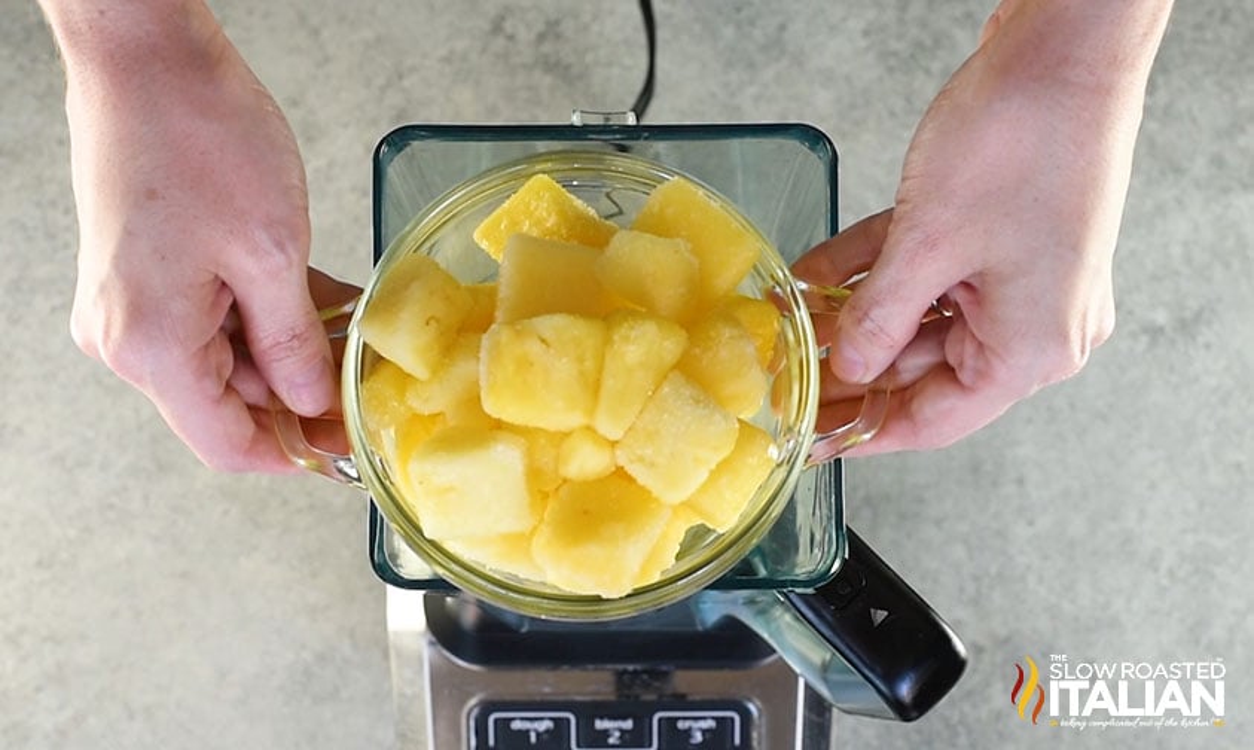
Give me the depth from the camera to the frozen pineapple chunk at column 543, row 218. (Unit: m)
0.60 metres

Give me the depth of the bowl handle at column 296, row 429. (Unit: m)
0.65 metres

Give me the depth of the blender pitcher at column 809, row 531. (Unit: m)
0.68 metres

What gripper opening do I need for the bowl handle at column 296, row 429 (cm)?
3 centimetres

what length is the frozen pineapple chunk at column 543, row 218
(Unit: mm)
45 millimetres

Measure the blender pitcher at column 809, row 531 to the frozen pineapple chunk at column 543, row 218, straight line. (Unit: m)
0.16 metres

